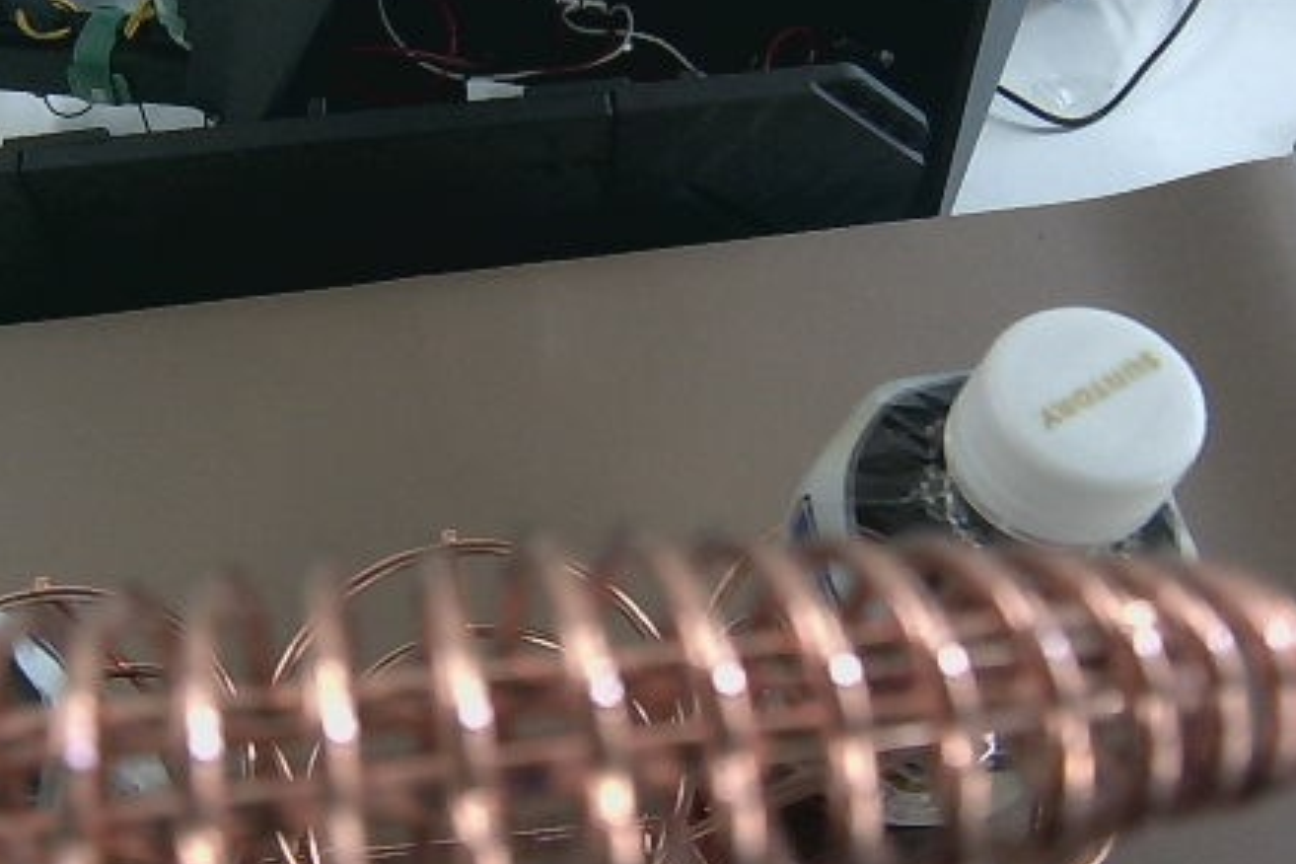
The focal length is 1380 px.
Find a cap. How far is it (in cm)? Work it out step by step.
Position in the image: (1078, 418)
Opposite edges: (1003, 527), (1148, 328)
Apparent span = sqrt((1148 - 1003)^2 + (527 - 328)^2) = 246 px
Actual span: about 3.4 cm
Distance from the camera = focal length * actual span / apparent span = 1380 * 3.4 / 246 = 19.1 cm
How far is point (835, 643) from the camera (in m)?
0.15
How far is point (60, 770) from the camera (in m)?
0.16
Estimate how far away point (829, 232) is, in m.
0.46
